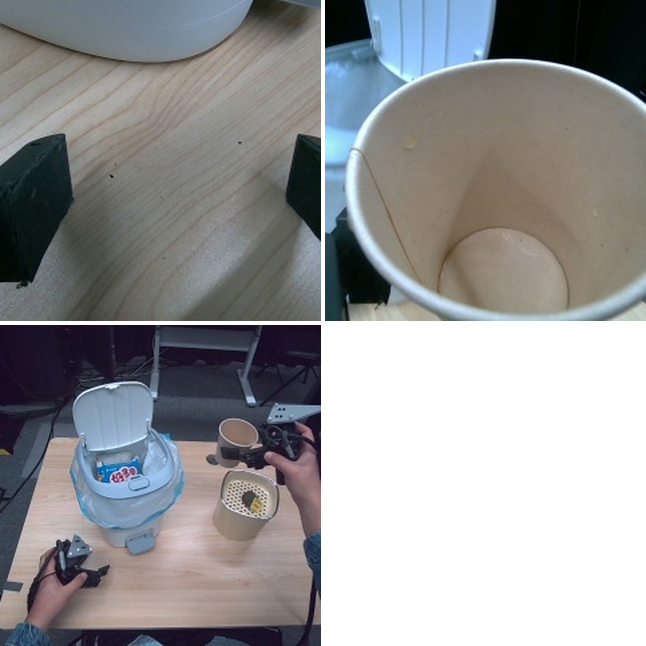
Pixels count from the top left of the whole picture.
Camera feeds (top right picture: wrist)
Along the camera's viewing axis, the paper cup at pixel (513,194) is 15.1 cm out.
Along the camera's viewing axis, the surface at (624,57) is 152.6 cm out.
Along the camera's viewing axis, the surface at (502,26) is 147.5 cm out.
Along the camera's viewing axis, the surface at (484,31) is 23.2 cm out.
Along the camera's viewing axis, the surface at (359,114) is 35.0 cm out.
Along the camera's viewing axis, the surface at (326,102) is 31.4 cm out.
